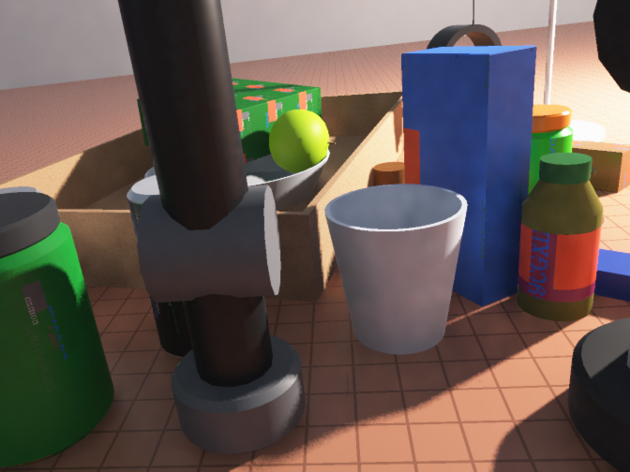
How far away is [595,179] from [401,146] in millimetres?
306

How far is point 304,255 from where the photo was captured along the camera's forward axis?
0.42 metres

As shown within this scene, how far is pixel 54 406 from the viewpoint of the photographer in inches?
11.20

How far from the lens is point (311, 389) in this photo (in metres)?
0.34

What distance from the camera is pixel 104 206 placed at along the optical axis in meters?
0.73

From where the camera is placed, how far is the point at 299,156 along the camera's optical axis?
658 millimetres

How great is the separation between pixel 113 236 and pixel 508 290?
0.33 metres

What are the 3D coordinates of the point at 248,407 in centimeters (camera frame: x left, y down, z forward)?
(3.4, 8.8, 27.6)

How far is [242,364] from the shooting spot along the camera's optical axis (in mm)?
284

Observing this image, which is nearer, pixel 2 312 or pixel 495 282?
pixel 2 312

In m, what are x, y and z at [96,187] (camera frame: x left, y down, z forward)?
(0.311, -0.069, 0.751)

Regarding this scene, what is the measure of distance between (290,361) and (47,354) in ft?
0.43

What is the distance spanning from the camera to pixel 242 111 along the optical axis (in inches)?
26.34

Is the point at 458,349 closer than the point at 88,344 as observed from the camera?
No

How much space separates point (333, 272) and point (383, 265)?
6.14 inches

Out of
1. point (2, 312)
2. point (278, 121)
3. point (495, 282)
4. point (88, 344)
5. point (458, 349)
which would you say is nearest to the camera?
point (2, 312)

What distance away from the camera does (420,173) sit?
43.0 cm
